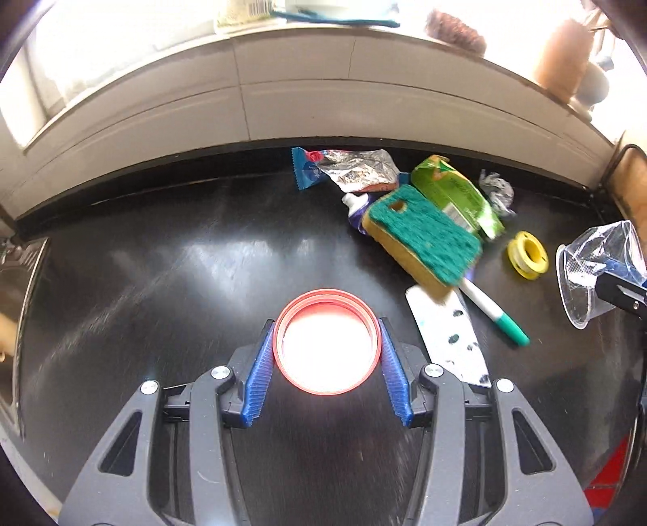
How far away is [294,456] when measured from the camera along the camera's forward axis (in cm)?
14.3

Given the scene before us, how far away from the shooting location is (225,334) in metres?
0.189

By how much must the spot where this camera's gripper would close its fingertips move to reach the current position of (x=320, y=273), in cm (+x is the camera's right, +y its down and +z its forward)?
(-0.3, -2.4, 8.9)

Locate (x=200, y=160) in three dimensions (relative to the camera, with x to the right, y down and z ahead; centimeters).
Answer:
(-14.9, -12.3, 25.6)

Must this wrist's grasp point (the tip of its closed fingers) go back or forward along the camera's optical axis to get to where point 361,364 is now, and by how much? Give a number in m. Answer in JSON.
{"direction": "back", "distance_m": 0.022}

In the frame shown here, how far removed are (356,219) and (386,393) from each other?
0.154 meters

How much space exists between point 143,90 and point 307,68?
18.3 centimetres

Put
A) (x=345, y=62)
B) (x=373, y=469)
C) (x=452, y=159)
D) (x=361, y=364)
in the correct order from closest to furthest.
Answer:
1. (x=361, y=364)
2. (x=373, y=469)
3. (x=345, y=62)
4. (x=452, y=159)

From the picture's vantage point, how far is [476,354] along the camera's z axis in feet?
0.519

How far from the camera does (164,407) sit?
0.196ft

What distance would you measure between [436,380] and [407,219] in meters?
0.153

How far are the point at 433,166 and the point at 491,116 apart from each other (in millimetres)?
120

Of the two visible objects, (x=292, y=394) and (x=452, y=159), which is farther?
(x=452, y=159)

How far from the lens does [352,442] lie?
0.489 feet

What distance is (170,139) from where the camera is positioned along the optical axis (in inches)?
9.25

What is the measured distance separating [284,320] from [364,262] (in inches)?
4.97

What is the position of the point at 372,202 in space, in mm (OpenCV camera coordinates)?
(47, -59, 235)

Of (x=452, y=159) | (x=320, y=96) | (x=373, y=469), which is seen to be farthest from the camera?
(x=452, y=159)

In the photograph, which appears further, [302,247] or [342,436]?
[302,247]

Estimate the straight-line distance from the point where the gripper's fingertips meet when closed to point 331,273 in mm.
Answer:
93

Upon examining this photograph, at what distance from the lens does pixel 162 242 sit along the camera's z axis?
0.235m

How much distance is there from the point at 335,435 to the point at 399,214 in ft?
0.608

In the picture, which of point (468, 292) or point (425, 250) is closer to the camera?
point (425, 250)

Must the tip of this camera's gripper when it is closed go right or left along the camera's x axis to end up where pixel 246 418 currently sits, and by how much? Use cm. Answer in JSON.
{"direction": "left", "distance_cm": 2.4}

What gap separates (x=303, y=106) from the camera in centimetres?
22.6

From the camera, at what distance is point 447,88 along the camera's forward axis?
7.80 inches

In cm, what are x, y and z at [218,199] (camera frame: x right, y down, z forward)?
(-12.3, -7.2, 26.4)
